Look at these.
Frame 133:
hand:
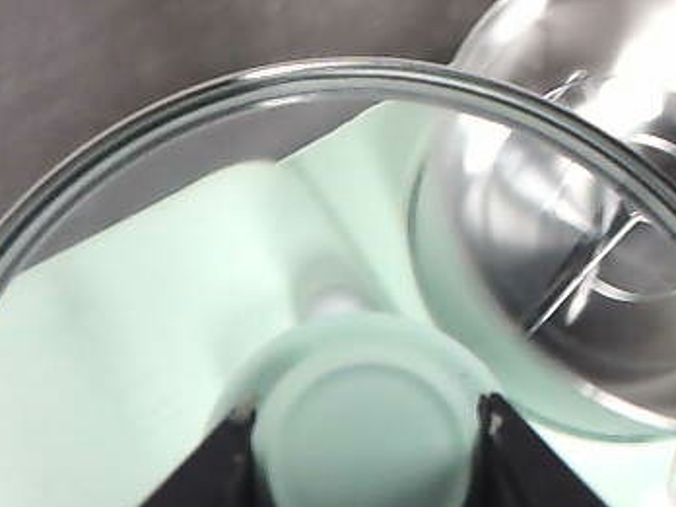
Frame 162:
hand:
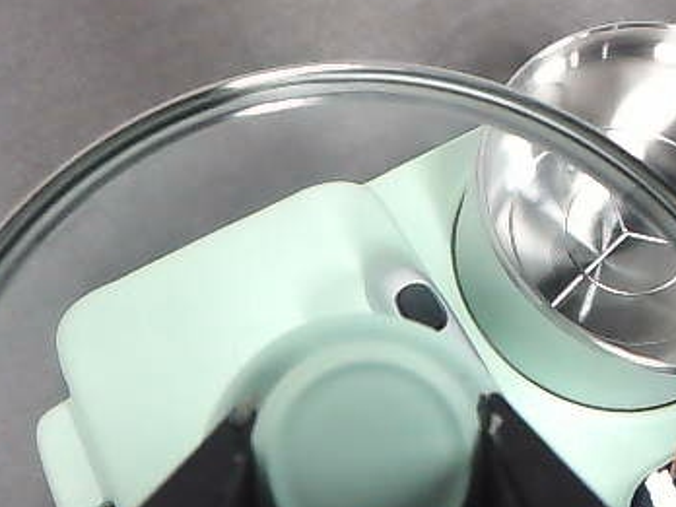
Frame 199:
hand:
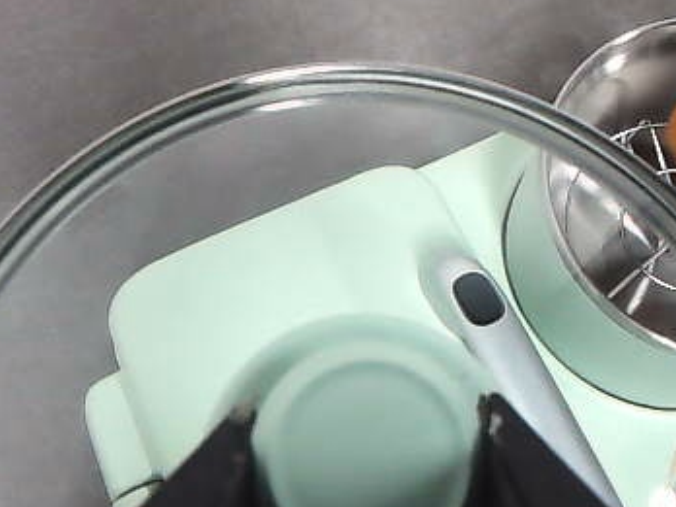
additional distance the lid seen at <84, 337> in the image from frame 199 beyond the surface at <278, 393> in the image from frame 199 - 14.2 inches
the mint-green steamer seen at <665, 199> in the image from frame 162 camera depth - 6.5 inches
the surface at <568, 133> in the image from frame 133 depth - 6.6 inches
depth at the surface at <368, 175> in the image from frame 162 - 20.2 inches
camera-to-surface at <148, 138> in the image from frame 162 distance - 6.6 inches
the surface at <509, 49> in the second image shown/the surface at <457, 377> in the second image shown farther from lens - the surface at <509, 49> in the second image shown
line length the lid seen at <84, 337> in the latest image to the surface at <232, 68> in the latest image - 7.0 inches
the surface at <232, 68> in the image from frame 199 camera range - 20.8 inches
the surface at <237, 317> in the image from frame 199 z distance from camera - 15.3 inches
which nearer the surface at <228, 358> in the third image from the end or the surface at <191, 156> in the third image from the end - the surface at <228, 358> in the third image from the end
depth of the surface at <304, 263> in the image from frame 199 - 15.7 inches
